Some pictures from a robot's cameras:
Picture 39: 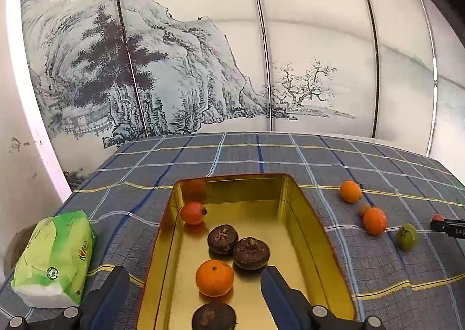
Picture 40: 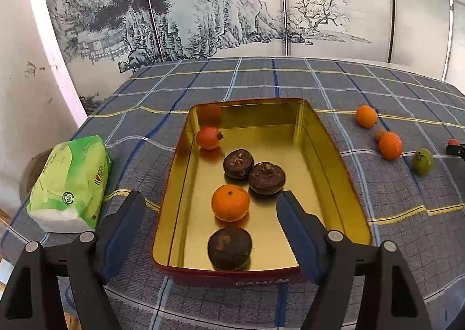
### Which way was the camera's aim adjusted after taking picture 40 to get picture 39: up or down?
up

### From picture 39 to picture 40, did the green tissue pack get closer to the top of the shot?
yes

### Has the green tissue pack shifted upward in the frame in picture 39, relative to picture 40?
no

